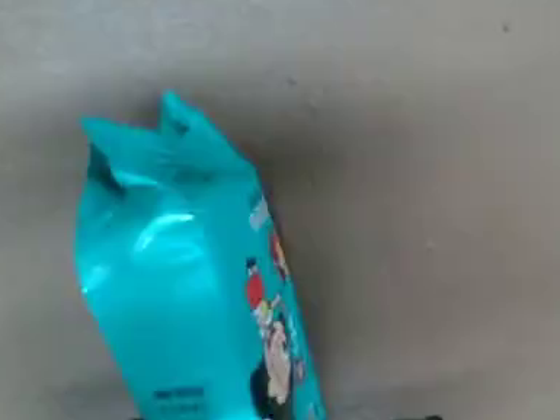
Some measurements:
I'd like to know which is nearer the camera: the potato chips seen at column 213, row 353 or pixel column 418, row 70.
The nearer one is the potato chips seen at column 213, row 353.
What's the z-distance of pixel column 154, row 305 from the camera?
Depth: 108 millimetres.
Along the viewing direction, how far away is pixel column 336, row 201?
164 millimetres from the camera.
